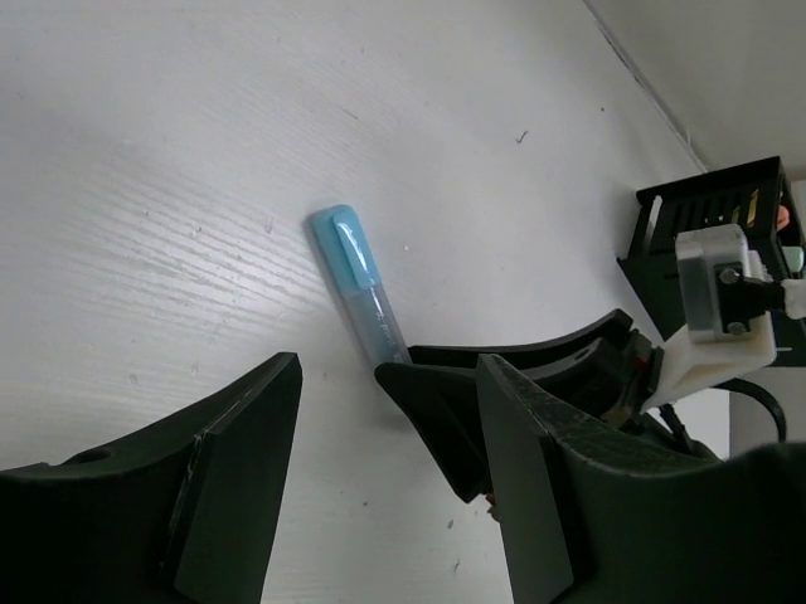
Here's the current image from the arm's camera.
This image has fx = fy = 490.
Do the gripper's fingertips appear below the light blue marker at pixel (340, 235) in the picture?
Yes.
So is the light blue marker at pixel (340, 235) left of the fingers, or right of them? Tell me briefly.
Confirmed: left.
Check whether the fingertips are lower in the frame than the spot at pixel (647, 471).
No.
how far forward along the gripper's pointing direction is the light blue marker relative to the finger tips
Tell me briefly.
10.3 cm more.
